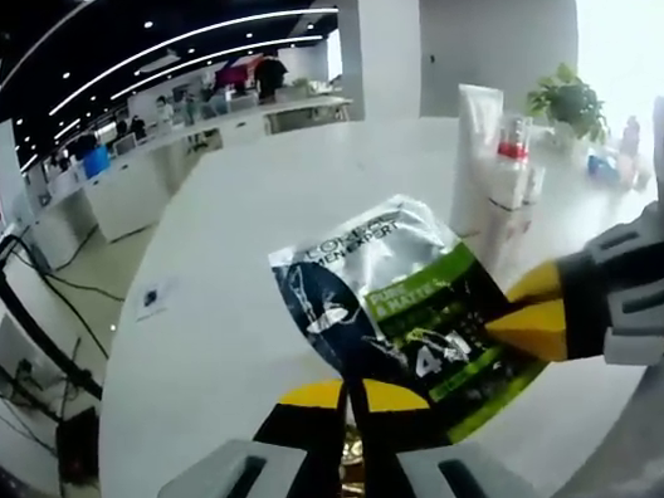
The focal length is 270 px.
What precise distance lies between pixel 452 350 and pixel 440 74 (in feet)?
11.595

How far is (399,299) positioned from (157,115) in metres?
5.354

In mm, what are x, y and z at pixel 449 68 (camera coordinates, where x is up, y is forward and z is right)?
(2173, 2405, 1338)

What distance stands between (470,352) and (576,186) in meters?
0.641

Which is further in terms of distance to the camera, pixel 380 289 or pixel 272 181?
pixel 272 181

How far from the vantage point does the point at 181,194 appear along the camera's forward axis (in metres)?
0.588

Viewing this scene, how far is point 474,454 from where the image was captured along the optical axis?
4.7 cm

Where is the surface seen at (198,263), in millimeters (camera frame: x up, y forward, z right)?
(-19, 337, -187)

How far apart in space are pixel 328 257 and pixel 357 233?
0.024 m

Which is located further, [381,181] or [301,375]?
[381,181]

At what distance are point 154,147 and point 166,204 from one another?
58.9 cm

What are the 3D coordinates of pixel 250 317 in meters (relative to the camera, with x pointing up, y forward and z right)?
(-0.067, 0.251, -0.081)

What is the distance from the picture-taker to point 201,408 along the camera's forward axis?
17.3 centimetres

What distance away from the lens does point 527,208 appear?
0.212 metres

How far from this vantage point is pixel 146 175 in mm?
2000

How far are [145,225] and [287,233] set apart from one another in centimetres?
263.8

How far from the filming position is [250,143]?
91.5 centimetres

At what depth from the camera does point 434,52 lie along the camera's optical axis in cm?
247.6

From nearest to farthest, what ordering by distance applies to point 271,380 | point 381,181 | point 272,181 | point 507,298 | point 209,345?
1. point 507,298
2. point 271,380
3. point 209,345
4. point 381,181
5. point 272,181

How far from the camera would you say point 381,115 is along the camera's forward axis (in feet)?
8.065

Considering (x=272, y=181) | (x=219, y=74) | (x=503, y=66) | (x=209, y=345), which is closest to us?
(x=209, y=345)

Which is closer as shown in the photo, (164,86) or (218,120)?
(218,120)

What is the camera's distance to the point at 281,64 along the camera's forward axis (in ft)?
10.591
